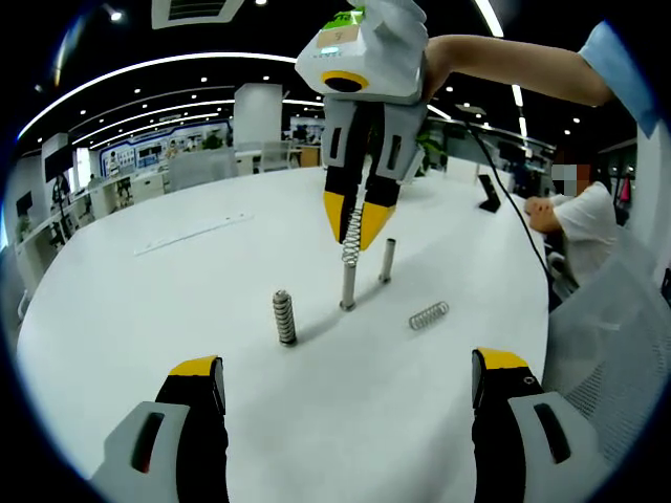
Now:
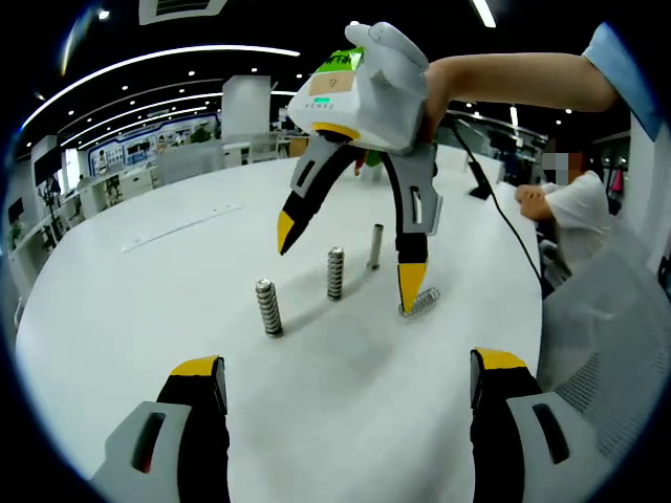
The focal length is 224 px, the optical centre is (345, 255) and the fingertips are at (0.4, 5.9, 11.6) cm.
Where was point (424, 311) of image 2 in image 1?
[433, 324]
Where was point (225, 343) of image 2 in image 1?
[238, 350]
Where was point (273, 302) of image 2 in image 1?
[288, 313]
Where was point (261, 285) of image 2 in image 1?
[278, 296]
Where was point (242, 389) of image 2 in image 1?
[254, 395]
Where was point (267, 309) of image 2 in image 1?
[283, 319]
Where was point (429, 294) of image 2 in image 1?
[438, 308]
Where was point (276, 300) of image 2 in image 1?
[292, 311]
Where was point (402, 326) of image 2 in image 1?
[411, 338]
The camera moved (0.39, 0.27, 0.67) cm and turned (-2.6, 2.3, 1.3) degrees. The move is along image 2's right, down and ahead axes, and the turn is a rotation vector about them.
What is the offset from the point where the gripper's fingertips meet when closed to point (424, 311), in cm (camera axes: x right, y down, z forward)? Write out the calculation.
Match in image 1: (433, 324)
Lens distortion: small
Without the rotation = (433, 324) rotated by (2.6, -2.3, -1.3) degrees = (423, 310)
Parallax in x = 423 − 424 = -1 px, too small to triangulate
Estimated depth ≈ 22.6 cm
Right of the camera ≈ 8.6 cm
Down from the camera ≈ 6.1 cm
From the fingertips = (right, down, depth) − fingertips = (8.6, 6.1, 22.6) − (0.4, 5.9, 11.6) = (8.2, 0.2, 11.0) cm
Between the fingers? no
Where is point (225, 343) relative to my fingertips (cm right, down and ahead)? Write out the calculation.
Match in image 1: (238, 350)
Lens distortion: too large to triangulate
Estimated depth ≈ 17.3 cm
Right of the camera ≈ -11.0 cm
Down from the camera ≈ 8.1 cm
From the fingertips = (right, down, depth) − fingertips = (-11.0, 8.1, 17.3) − (0.4, 5.9, 11.6) = (-11.4, 2.2, 5.7) cm
Between the fingers? no
